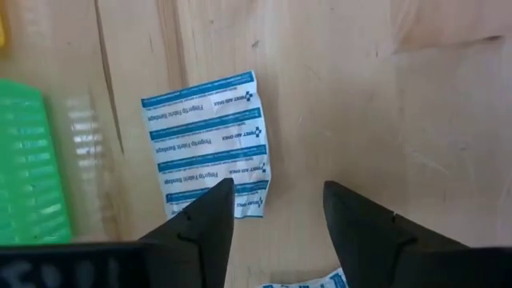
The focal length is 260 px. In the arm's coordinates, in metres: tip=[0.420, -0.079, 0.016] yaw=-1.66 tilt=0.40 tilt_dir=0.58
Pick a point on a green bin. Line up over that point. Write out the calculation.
Green bin: at (27, 160)
Where the gripper would land: (282, 191)
Gap right in the picture ≈ -0.120 m
Gap up in the picture ≈ 0.012 m
Picture right, in the arm's axes = (cos(yaw), sin(yaw)) = (cos(-1.66), sin(-1.66)) = (-0.089, -0.996)
Picture up, in the arm's axes = (-sin(yaw), cos(yaw)) = (0.996, -0.089)
Move = gap right × picture right + gap up × picture up = -0.120 × (-0.089, -0.996) + 0.012 × (0.996, -0.089) = (0.023, 0.118) m
New position = tip + move = (0.420, -0.079) + (0.023, 0.118) = (0.443, 0.039) m
Distance to move = √(0.023² + 0.118²) = 0.120 m
Lined up before the move (within 0.02 m)? 0.120 ≥ 0.02, so no
